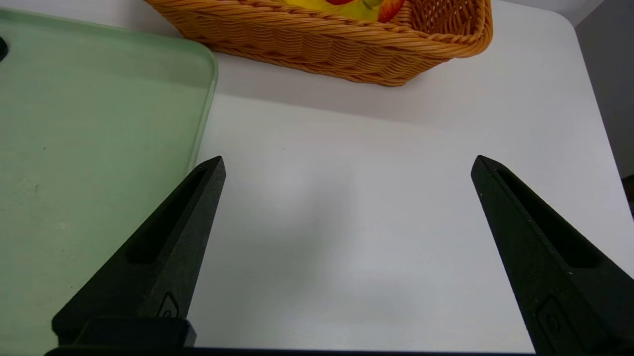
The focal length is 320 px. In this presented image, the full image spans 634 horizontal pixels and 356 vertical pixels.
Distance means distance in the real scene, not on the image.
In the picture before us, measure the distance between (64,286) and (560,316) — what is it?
0.270m

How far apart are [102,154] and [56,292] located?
105mm

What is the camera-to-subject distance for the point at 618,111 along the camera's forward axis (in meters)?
0.607

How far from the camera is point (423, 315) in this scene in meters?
0.240

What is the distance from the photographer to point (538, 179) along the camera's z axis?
1.003 ft

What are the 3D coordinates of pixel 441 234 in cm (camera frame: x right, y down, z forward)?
(10.2, 4.5, 26.8)

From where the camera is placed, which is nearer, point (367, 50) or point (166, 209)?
point (166, 209)

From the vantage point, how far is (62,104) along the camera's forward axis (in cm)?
26.5

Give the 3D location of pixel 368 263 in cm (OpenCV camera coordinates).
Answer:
(3.8, 6.5, 25.0)

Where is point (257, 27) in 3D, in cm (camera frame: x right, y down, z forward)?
(-4.9, -12.0, 25.1)

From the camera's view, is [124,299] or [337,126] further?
[337,126]

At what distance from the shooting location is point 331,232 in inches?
10.08

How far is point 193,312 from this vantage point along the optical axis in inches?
8.65

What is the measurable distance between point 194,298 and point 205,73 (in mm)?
197

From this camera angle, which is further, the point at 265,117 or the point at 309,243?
the point at 265,117

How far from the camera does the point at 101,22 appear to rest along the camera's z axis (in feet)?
1.002

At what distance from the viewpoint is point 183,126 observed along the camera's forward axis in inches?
10.77

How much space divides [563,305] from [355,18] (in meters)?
0.218

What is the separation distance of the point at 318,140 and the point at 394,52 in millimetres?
95

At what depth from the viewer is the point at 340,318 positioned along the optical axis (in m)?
0.231

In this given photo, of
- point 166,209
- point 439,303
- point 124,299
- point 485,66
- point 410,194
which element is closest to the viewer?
point 124,299

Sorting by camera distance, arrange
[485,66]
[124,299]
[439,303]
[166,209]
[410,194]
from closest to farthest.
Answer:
[124,299]
[166,209]
[439,303]
[410,194]
[485,66]

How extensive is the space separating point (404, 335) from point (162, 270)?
0.695 ft
